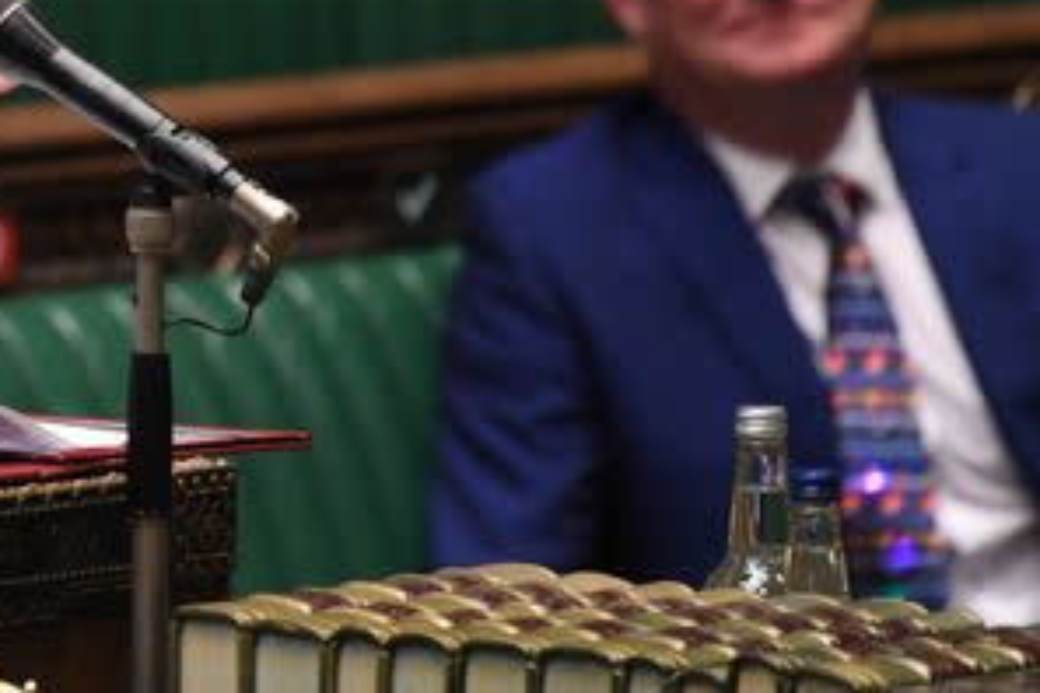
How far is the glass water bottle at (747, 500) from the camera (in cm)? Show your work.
Endpoints: (775, 406), (744, 592)
Physical size ≈ 9.9 cm
Size in the image = sqrt((775 - 744)^2 + (592 - 406)^2) = 189 px
Focal length ≈ 19040 px
Depth = focal length * physical size / size in the image = 19040 * 9.9 / 189 = 997.3 cm
